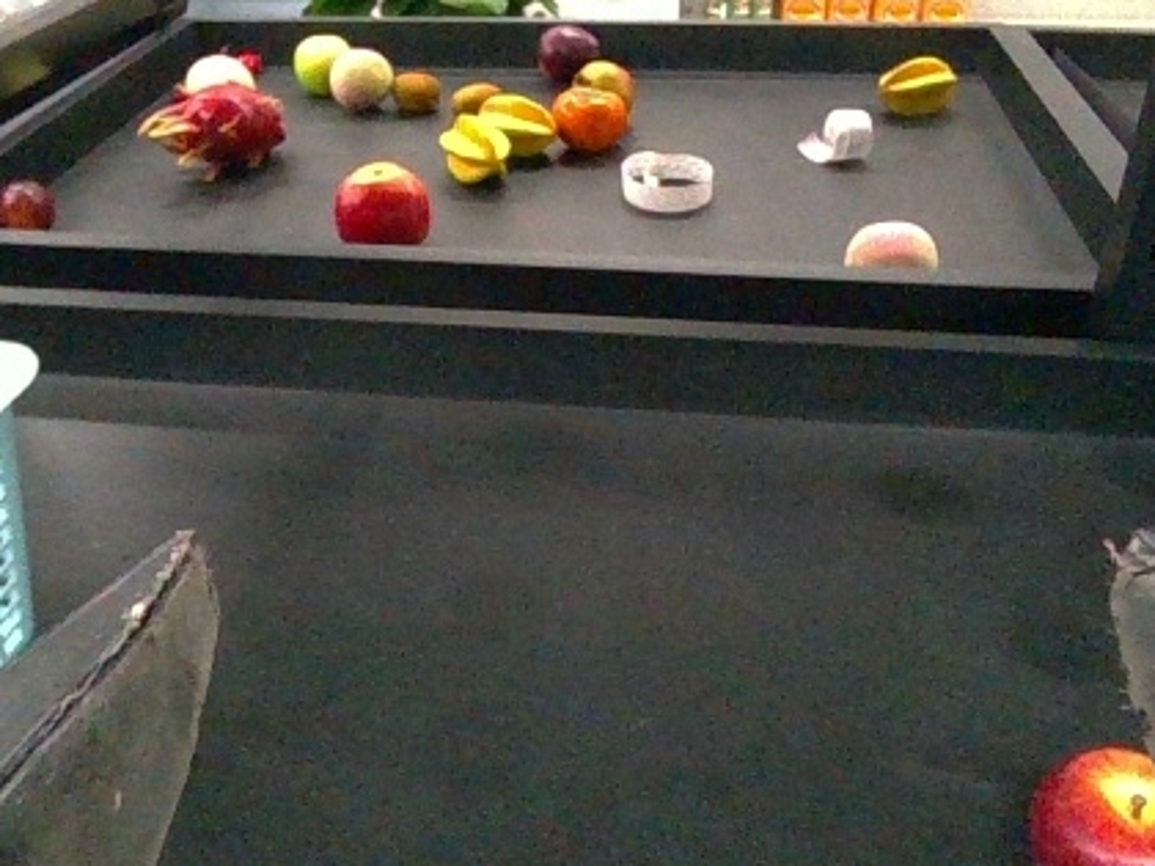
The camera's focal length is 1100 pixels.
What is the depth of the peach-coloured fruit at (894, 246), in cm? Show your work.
Actual size ≈ 7.5 cm
Edges: (848, 246), (936, 246)
Size in the image = 936 − 848 = 88 px
Distance from the camera = focal length × actual size ÷ size in the image = 1100 × 7.5 ÷ 88 = 93.8 cm
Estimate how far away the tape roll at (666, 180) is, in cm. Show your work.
Actual size ≈ 9.8 cm
Edges: (620, 184), (713, 184)
Size in the image = 713 − 620 = 93 px
Distance from the camera = focal length × actual size ÷ size in the image = 1100 × 9.8 ÷ 93 = 115.9 cm
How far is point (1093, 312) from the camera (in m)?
0.822
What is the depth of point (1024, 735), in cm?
58.0
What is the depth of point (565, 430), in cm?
82.1
